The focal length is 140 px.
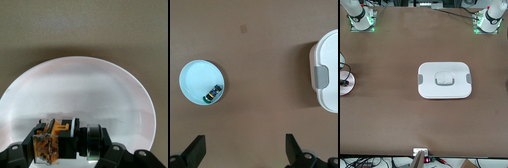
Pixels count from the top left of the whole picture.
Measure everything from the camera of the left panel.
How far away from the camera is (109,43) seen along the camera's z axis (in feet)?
0.447

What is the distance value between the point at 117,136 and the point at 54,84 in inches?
3.87

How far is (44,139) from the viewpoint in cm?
12.4

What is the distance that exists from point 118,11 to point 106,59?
47 millimetres

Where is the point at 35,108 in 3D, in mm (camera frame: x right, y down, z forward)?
(-54, 27, 147)

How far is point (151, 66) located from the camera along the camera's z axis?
147mm

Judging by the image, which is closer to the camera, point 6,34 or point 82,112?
point 6,34

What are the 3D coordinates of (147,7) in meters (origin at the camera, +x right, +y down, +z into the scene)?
(0.060, -0.073, 0.130)

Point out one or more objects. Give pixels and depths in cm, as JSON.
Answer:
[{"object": "orange switch", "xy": [58, 141], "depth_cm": 12.2}, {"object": "plate", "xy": [72, 84], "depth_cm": 14.2}]

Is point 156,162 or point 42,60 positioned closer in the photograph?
point 156,162

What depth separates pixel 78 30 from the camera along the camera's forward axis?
13.0 centimetres

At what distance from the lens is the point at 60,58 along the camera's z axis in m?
0.124

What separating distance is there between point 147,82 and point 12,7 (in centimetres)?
15.4

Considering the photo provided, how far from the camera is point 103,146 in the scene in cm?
12.4

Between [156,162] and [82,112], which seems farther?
[82,112]

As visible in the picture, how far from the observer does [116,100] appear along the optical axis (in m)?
0.150

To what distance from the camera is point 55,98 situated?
146 millimetres

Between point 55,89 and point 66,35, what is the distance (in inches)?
2.21
